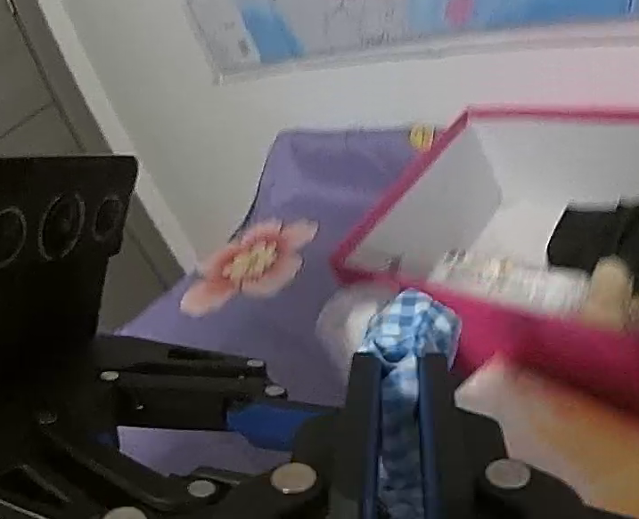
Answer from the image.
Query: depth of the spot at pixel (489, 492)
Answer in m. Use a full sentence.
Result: Measured from the camera, the spot at pixel (489, 492) is 0.074 meters away.
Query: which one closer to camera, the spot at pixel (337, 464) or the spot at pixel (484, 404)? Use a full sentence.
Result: When the spot at pixel (337, 464) and the spot at pixel (484, 404) are compared by distance to the camera, the closer is the spot at pixel (337, 464).
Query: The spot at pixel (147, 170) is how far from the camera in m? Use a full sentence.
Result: The distance between the lens and the spot at pixel (147, 170) is 1.510 meters.
